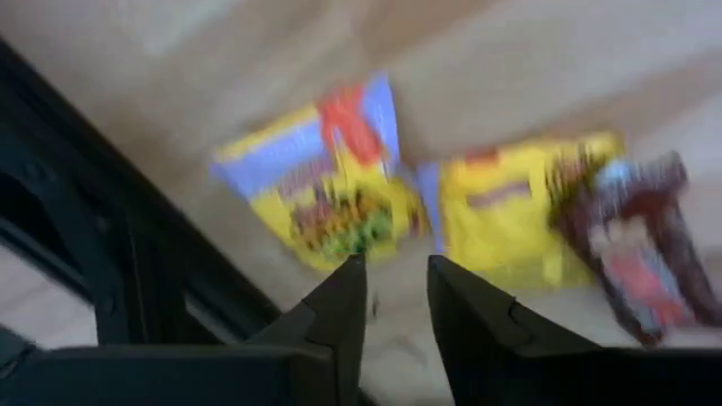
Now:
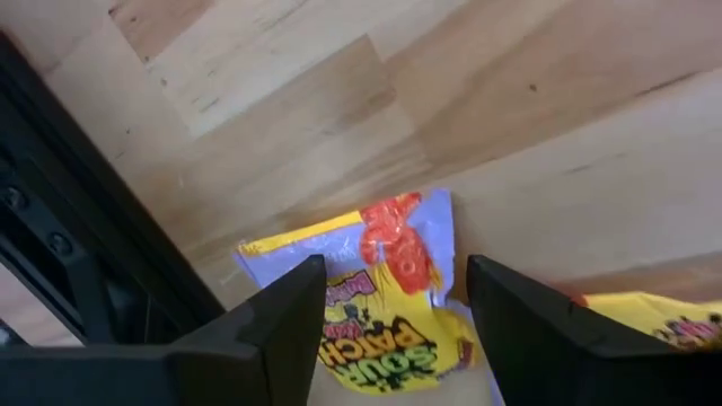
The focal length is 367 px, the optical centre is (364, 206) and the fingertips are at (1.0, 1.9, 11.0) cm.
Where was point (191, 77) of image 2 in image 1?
out of view
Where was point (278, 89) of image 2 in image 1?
[222, 5]
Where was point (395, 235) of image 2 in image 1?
[348, 121]
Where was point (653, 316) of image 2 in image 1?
[545, 160]
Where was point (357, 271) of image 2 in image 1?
[320, 157]
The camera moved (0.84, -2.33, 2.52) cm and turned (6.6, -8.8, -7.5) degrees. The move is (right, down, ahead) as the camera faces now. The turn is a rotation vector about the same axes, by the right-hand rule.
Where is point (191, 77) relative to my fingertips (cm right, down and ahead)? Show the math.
Match in image 1: out of view, so can't triangulate
Depth by eye ≈ 11.3 cm
Right of the camera = (x - centre x) × depth / focal length = (191 - 364) × 11.3 / 367 = -5.3 cm
Down from the camera = (y - centre y) × depth / focal length = (77 - 206) × 11.3 / 367 = -4.0 cm
From the fingertips = (right, down, depth) - fingertips = (-5.3, -4.0, 11.3) - (1.0, 1.9, 11.0) = (-6.3, -5.9, 0.3) cm
Between the fingers? no
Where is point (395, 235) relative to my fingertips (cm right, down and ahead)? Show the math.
Match in image 1: (348, 121)
Lens distortion: small
Corrected for the turn = (348, 121) rotated by (-6.6, 8.8, 7.5) degrees = (413, 166)
Parallax in y = 166 - 235 = -69 px
Pixels from centre = 166 - 206 = -40 px
Depth = (focal length × move down - pixels from centre × move ahead) / parallax = (367 × (-2.33) - (-40) × 2.52) / (-69) = (-855.11 - (-100.8)) / (-69) = -754.31 / (-69) = 10.9 cm
Right of the camera = (x - centre x) × depth / focal length = (395 - 364) × 10.9 / 367 = 0.9 cm
Down from the camera = (y - centre y) × depth / focal length = (235 - 206) × 10.9 / 367 = 0.9 cm
From the fingertips = (right, down, depth) - fingertips = (0.9, 0.9, 10.9) - (1.0, 1.9, 11.0) = (-0.1, -1.0, -0.1) cm
Between the fingers? yes
